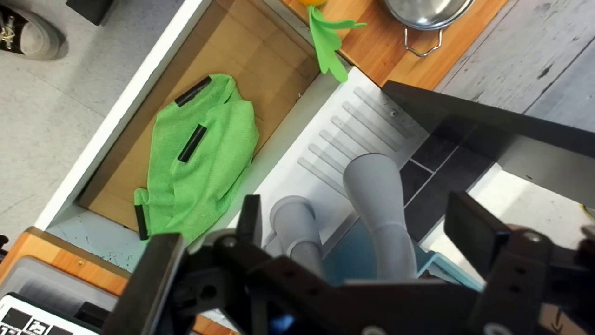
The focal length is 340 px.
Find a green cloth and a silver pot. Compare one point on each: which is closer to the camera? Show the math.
Green cloth: at (187, 197), depth: about 41.8 cm
Silver pot: at (424, 14), depth: about 31.2 cm
Comparison: 31.2 < 41.8
Answer: silver pot
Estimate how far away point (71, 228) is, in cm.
37.4
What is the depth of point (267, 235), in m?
0.377
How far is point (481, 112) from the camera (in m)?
0.223
